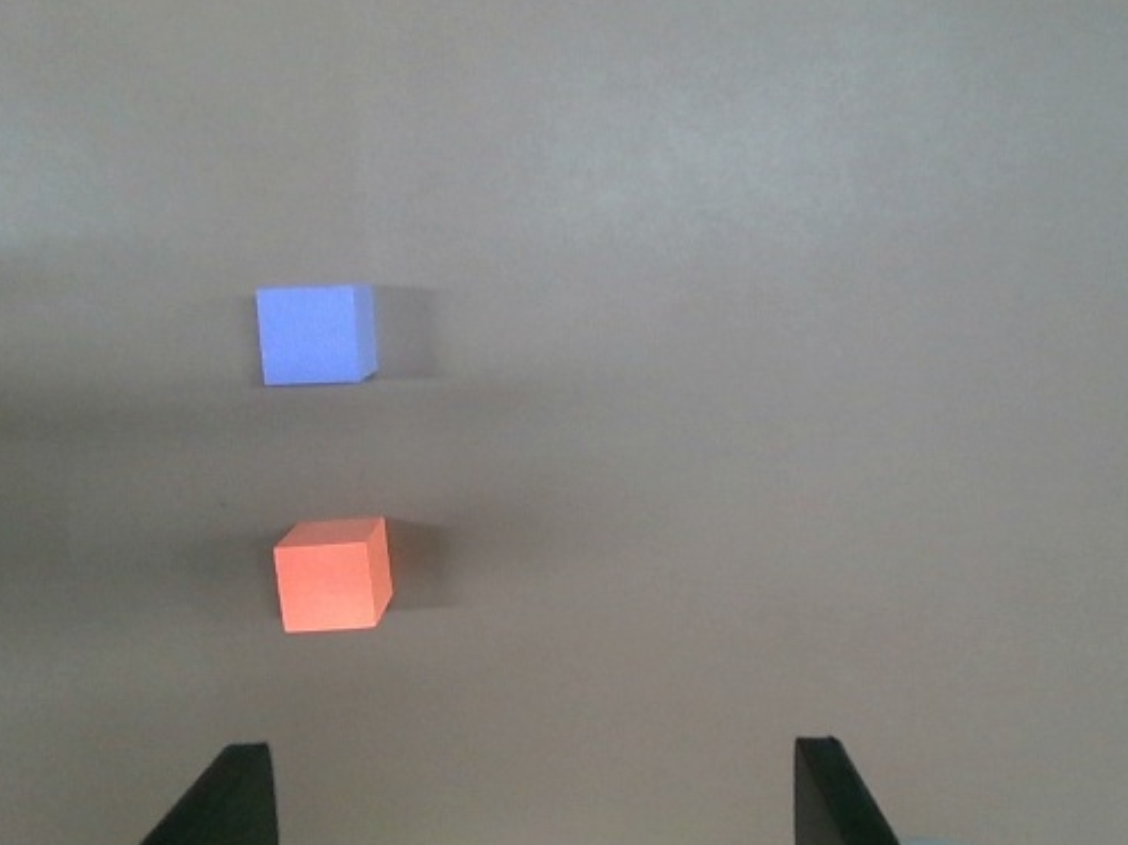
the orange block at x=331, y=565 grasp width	7.1 cm.
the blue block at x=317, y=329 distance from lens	54.8 cm.
